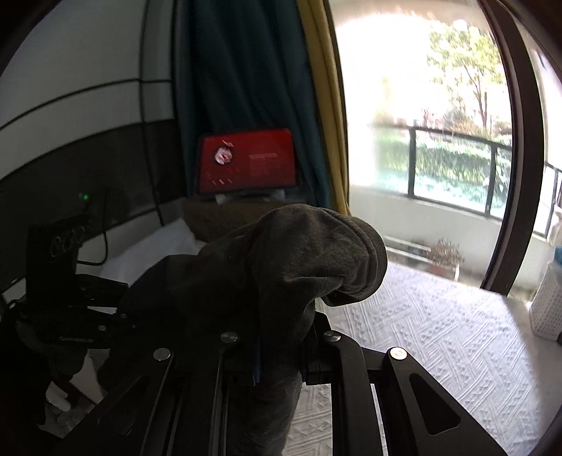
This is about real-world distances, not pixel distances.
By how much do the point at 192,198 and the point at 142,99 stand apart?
0.314m

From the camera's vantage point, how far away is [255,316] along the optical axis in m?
0.099

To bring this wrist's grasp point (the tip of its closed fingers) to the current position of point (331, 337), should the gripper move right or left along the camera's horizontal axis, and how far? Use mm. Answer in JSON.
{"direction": "right", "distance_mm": 20}

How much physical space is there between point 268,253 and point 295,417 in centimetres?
21.1

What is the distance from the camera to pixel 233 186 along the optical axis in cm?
47.2

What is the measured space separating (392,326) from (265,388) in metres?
0.283

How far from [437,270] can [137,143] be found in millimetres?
1898

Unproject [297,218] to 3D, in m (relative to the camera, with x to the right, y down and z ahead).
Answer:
(0.009, -0.011, 0.108)

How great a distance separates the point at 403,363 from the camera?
0.201 feet

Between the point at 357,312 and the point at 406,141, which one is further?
the point at 406,141

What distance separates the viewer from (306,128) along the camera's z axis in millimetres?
375

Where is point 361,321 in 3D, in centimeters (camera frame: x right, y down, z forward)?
(13.0, 12.9, 30.4)

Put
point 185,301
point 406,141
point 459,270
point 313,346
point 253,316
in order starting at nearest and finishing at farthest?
point 313,346, point 253,316, point 185,301, point 459,270, point 406,141

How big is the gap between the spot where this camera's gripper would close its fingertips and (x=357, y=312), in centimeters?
24.4

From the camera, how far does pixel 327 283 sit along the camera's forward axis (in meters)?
0.082

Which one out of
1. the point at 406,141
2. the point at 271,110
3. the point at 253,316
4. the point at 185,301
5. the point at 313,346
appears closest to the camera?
the point at 313,346

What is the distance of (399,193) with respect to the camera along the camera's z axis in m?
1.664

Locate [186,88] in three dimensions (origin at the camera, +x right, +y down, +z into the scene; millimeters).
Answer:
(-257, -418, 445)

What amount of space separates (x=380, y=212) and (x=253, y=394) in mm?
1991

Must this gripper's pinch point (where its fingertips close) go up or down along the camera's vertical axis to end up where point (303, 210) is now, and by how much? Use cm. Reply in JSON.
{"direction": "up", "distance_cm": 5.1}

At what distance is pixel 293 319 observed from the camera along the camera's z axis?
81 millimetres

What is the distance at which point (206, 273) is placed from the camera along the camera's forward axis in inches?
4.90

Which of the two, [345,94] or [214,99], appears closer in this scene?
[345,94]

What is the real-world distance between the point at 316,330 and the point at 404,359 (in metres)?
0.040

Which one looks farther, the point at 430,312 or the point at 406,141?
the point at 406,141

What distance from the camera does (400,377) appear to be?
5.5 cm

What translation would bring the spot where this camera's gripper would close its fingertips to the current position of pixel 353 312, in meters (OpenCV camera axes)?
(0.120, 0.082, 0.195)
